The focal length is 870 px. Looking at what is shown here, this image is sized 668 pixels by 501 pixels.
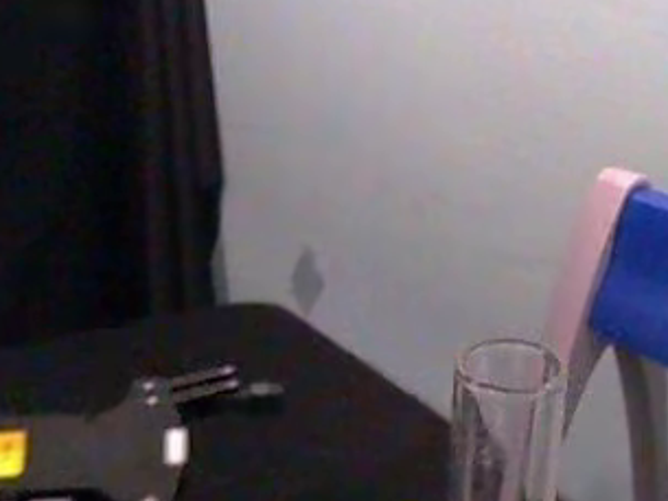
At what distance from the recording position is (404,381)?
0.770 metres

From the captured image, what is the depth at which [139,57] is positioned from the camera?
974mm

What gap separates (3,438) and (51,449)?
2.2 centimetres

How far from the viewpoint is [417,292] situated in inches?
28.64

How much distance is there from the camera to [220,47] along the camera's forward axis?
0.969 meters

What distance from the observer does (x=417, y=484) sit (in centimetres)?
62.1

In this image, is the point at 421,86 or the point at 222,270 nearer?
the point at 421,86

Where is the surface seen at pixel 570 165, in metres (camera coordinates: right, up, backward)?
(0.153, 0.056, -0.548)

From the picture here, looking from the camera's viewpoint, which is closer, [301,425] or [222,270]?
[301,425]

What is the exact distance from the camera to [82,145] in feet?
3.305

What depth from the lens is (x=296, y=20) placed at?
0.818m

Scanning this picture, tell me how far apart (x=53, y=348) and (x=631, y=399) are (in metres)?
0.594

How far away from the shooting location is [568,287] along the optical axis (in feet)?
1.277

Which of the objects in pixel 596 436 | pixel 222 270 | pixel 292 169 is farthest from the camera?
pixel 222 270

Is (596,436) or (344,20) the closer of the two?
(596,436)

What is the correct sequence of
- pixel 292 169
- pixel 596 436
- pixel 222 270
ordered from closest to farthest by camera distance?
pixel 596 436 → pixel 292 169 → pixel 222 270

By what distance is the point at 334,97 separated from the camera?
787 millimetres

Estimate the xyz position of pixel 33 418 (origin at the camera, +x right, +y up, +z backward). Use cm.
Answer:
(-14.0, -8.0, -42.3)

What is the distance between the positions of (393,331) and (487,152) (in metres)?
0.219

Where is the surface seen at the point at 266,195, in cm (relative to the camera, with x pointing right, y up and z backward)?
(-7.0, 5.8, -94.4)

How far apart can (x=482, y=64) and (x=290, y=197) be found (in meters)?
0.333

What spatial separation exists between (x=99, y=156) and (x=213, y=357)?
0.317m

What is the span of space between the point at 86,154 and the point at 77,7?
6.19 inches
